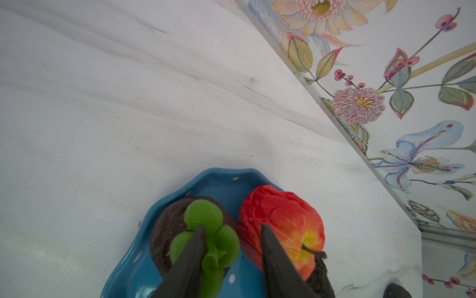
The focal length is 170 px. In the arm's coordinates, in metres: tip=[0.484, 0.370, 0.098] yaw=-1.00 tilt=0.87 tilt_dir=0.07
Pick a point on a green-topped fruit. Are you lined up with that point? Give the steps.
Green-topped fruit: at (206, 214)
Going straight down, the gripper lands at: (231, 236)
Offset right in the picture ≈ -0.015 m
Offset up in the picture ≈ 0.012 m
Picture right, in the arm's axes = (cos(yaw), sin(yaw)) = (cos(-1.00), sin(-1.00)) = (0.540, -0.841)
Picture up, in the arm's axes = (-sin(yaw), cos(yaw)) = (0.841, 0.540)
Move = offset right × picture right + offset up × picture up = -0.015 × (0.540, -0.841) + 0.012 × (0.841, 0.540) = (0.002, 0.019) m
Goal = tip + move = (0.484, 0.370) + (0.002, 0.019) = (0.486, 0.389) m
Distance to move = √(0.002² + 0.019²) = 0.019 m
Lined up (within 0.02 m)? 0.019 < 0.02, so yes
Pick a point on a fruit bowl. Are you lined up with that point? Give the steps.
Fruit bowl: at (218, 178)
Going straight down, the gripper lands at: (231, 236)
Offset right in the picture ≈ 0.015 m (measured in the arm's xy plane; from this camera angle, the point appears left of the landing spot)
Offset up in the picture ≈ 0.037 m
Picture right, in the arm's axes = (cos(yaw), sin(yaw)) = (cos(-1.00), sin(-1.00)) = (0.540, -0.841)
Picture up, in the arm's axes = (-sin(yaw), cos(yaw)) = (0.841, 0.540)
Move = offset right × picture right + offset up × picture up = 0.015 × (0.540, -0.841) + 0.037 × (0.841, 0.540) = (0.039, 0.007) m
Goal = tip + move = (0.484, 0.370) + (0.039, 0.007) = (0.523, 0.377) m
Distance to move = √(0.039² + 0.007²) = 0.040 m
Lined up (within 0.02 m)? 0.040 ≥ 0.02, so no
